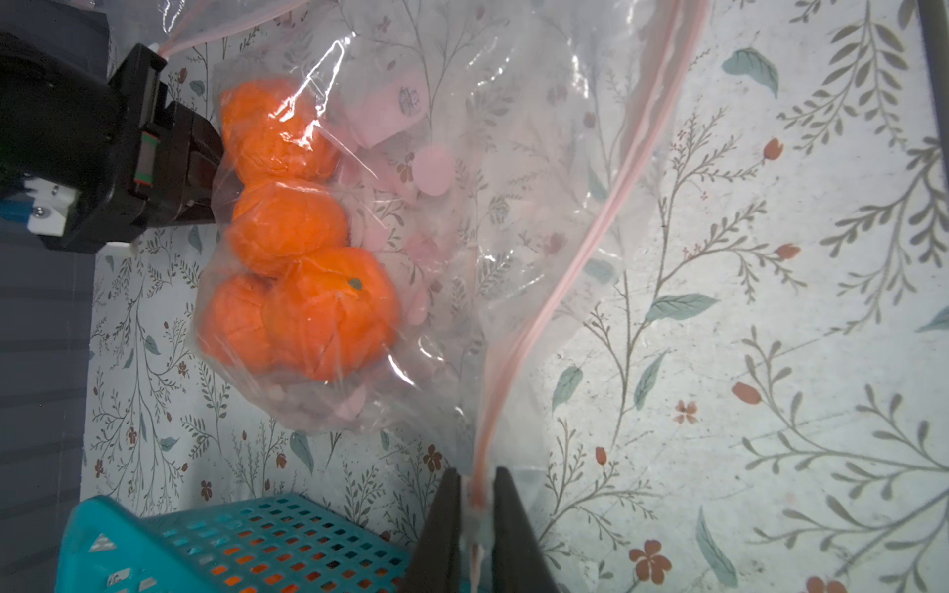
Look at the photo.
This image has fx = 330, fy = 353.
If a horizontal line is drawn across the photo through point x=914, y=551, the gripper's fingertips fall above it.
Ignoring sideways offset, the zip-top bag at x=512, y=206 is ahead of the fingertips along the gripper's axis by 14cm.
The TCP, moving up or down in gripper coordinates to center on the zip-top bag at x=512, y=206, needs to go 4cm up.
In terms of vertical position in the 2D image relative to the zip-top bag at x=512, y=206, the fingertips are further down.
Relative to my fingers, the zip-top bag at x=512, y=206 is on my right.
